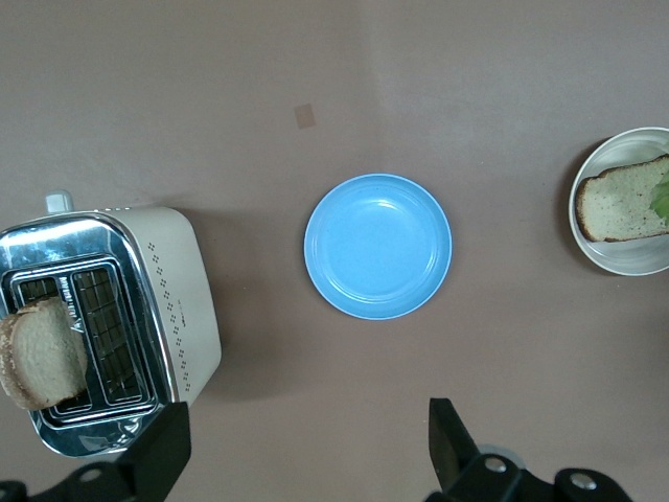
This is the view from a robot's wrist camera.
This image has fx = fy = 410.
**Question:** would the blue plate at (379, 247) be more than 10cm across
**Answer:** Yes.

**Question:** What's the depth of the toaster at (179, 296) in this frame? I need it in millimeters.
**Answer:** 454mm.

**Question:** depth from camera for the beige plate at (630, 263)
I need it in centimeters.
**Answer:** 55.7cm.

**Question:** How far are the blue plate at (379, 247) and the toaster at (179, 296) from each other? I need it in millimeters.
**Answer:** 265mm.

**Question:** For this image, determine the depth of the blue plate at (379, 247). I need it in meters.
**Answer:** 0.560m.

